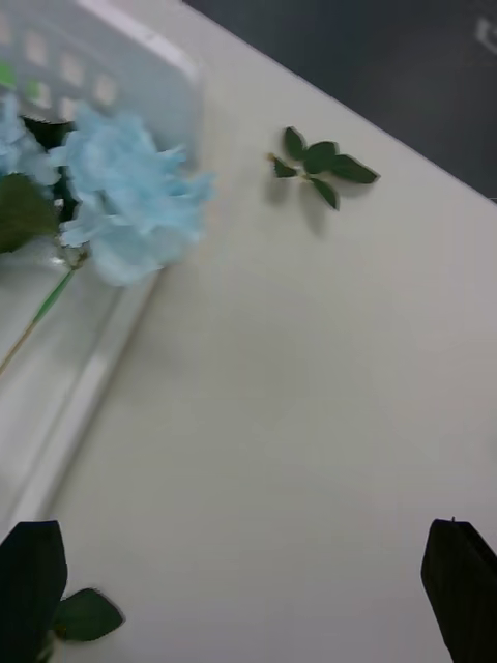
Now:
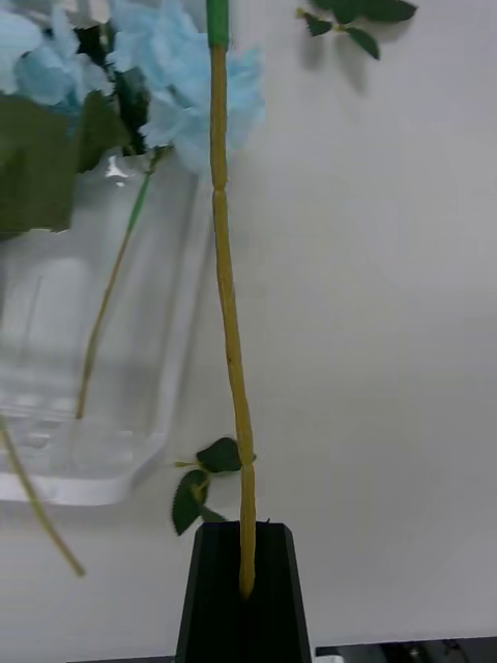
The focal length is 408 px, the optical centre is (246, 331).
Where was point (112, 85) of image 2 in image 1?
[56, 178]
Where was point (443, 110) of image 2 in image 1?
[395, 266]
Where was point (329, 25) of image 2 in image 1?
[295, 172]
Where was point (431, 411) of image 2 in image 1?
[348, 587]
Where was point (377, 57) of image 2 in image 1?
[336, 208]
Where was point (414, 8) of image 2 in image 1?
[376, 176]
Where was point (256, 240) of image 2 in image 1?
[181, 358]
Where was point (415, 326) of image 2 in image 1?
[342, 481]
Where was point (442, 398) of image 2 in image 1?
[363, 572]
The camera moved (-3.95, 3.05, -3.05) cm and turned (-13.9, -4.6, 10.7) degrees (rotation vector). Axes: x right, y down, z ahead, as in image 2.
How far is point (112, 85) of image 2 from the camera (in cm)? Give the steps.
Same point in image 1: (56, 178)
Lens distortion: small
With the camera's turn undone = (56, 178) rotated by (13.9, 4.6, -10.7) degrees = (38, 101)
Disparity in x = 38 − 112 = -74 px
Pixels from centre = 38 − 246 = -208 px
Depth = (focal length × move right − pixels from centre × move ahead) ÷ disparity = (408 × (-3.95) − (-208) × (-3.05)) ÷ (-74) = (-1611.6 − 634.4) ÷ (-74) = -2246 ÷ (-74) = 30.4 cm
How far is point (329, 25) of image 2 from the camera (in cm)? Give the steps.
Same point in image 1: (295, 172)
Lens distortion: too large to triangulate
Estimated depth ≈ 39.7 cm
